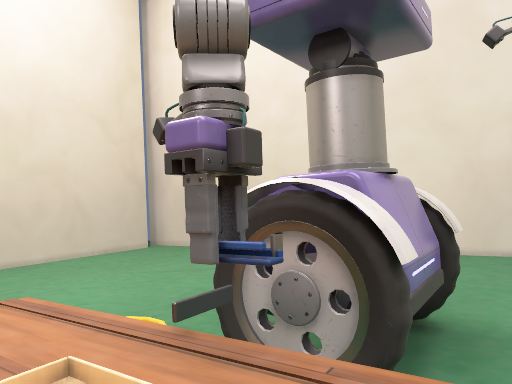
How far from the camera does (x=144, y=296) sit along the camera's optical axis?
143.1 cm

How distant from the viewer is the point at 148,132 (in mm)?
3455

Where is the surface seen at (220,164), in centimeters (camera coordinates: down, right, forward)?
(-2.5, -3.2, 35.7)

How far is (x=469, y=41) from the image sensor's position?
6.616 ft

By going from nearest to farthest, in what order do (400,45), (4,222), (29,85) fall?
1. (400,45)
2. (4,222)
3. (29,85)

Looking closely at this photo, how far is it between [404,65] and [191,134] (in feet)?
7.108

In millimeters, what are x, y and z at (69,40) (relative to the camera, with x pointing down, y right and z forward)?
(-1076, -1325, 2772)

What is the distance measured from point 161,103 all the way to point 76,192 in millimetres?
1076

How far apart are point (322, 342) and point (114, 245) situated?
2670 mm

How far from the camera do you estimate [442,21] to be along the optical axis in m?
2.089

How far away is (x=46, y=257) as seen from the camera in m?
2.556

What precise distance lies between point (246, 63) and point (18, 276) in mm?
1975

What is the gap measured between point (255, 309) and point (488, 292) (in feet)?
3.158

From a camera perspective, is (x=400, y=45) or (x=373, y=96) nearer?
(x=373, y=96)

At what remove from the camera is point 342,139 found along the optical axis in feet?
2.462

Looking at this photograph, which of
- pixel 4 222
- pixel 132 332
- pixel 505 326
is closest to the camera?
pixel 132 332

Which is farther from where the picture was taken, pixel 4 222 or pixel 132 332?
pixel 4 222

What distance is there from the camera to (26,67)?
252.0 cm

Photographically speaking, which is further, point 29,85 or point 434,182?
point 29,85

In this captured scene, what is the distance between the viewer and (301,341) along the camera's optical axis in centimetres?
61.4

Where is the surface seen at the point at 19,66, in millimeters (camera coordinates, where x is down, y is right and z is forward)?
(-799, -1506, 2486)

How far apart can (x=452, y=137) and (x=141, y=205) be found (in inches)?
91.32

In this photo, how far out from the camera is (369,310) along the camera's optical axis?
1.761ft
